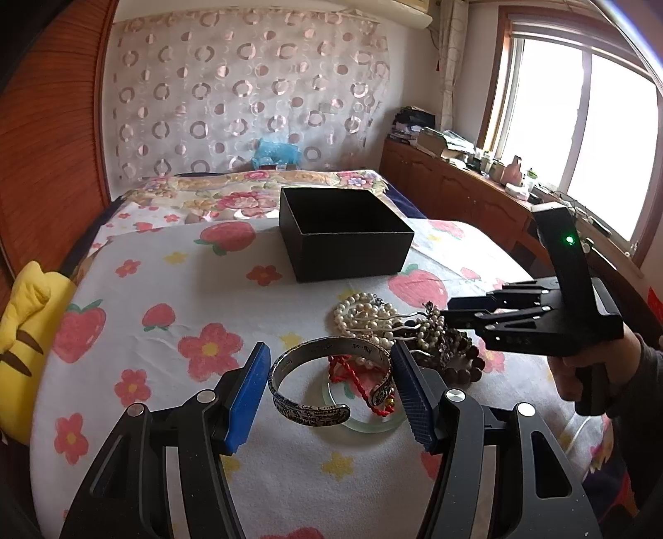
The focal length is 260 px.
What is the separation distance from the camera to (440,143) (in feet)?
4.907

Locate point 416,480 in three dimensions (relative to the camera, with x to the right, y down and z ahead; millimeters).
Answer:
(56, 131, 123)

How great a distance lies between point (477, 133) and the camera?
5.055ft

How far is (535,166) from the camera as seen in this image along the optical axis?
128.4 cm

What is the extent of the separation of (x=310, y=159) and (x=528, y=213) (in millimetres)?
1696

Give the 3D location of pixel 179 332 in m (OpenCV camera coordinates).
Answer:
(-0.130, 0.044, 0.188)

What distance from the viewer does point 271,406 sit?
15.7cm

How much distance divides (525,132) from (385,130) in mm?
1262

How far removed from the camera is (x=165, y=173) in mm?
1607

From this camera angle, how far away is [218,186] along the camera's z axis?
1.140 metres

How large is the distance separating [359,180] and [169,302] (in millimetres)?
1357

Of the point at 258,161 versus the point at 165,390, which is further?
the point at 258,161

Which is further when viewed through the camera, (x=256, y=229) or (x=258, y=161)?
(x=258, y=161)

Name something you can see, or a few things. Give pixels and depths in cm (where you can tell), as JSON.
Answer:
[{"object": "white flowered worktop", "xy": [166, 331], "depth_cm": 18.5}, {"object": "black box", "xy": [343, 234], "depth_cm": 23.6}, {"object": "silver bangle", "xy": [327, 382]}]

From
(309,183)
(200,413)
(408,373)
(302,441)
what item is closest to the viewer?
(200,413)

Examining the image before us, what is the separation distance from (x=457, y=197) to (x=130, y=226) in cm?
177.3

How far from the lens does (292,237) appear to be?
0.264m

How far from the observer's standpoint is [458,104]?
5.222 ft
